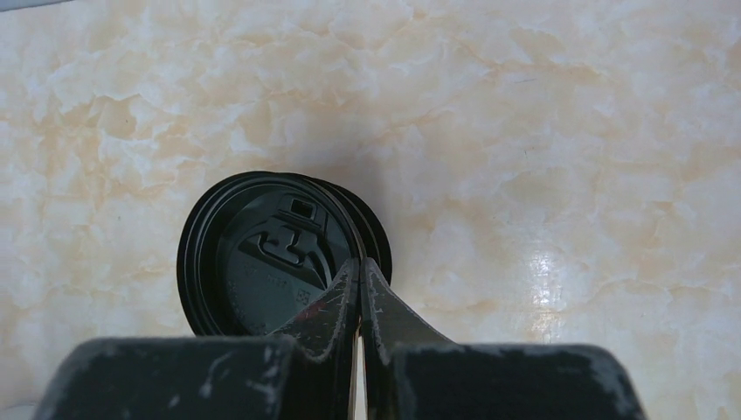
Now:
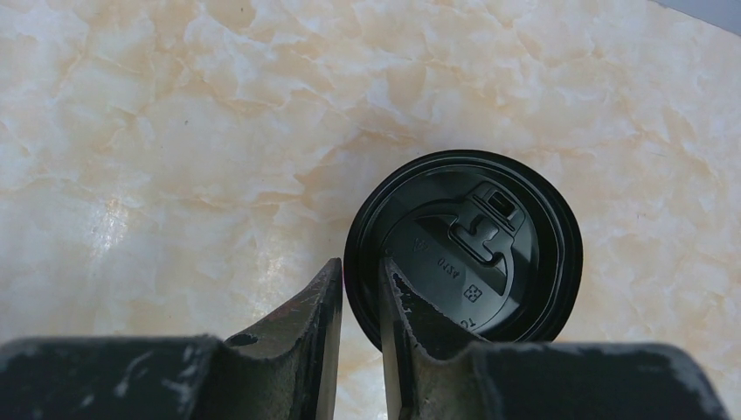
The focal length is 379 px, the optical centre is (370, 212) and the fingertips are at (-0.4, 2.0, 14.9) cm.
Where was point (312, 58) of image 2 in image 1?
[182, 134]
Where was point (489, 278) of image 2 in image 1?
[308, 278]
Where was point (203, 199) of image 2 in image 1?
[146, 269]
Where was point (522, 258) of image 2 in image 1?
[339, 247]
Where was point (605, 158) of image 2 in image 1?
[466, 109]
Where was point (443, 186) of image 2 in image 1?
[254, 211]
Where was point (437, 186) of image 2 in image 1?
[250, 213]
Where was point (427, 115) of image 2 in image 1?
[282, 141]
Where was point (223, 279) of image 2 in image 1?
[178, 327]
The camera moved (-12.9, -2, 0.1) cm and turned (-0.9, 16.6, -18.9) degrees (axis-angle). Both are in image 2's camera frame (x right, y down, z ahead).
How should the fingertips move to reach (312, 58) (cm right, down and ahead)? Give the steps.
Match in image 1: (182, 134)
Lens distortion: small
With the camera's turn undone = (182, 134) rotated by (0.9, -16.6, 18.9) degrees = (66, 22)
Shift in x = 66 - 312 = -246 px
Pixels from centre = 66 - 370 = -304 px
Depth = (focal length * move right - pixels from centre * move ahead) / shift = (379 * (-12.9) - (-304) * 0.1) / (-246) = (-4889.1 - (-30.4)) / (-246) = -4858.7 / (-246) = 19.8 cm
Right of the camera = (x - centre x) * depth / focal length = (312 - 370) * 19.8 / 379 = -3.0 cm
Down from the camera = (y - centre y) * depth / focal length = (58 - 212) * 19.8 / 379 = -8.0 cm
Offset = (right, down, depth) - fingertips = (-3.0, -8.0, 19.8) - (-0.4, 2.0, 14.9) = (-2.6, -10.0, 4.9) cm
Would the fingertips close on that exact spot? no
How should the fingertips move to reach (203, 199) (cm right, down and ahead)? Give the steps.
Match in image 1: (146, 269)
Lens distortion: small
With the camera's turn undone = (146, 269) rotated by (0.9, -16.6, 18.9) degrees = (-45, 160)
Shift in x = -45 - 203 = -248 px
Pixels from centre = -45 - 370 = -415 px
Depth = (focal length * move right - pixels from centre * move ahead) / shift = (379 * (-12.9) - (-415) * 0.1) / (-248) = (-4889.1 - (-41.5)) / (-248) = -4847.6 / (-248) = 19.5 cm
Right of the camera = (x - centre x) * depth / focal length = (203 - 370) * 19.5 / 379 = -8.6 cm
Down from the camera = (y - centre y) * depth / focal length = (199 - 212) * 19.5 / 379 = -0.7 cm
Offset = (right, down, depth) - fingertips = (-8.6, -0.7, 19.5) - (-0.4, 2.0, 14.9) = (-8.2, -2.7, 4.6) cm
Would the fingertips close on that exact spot? no
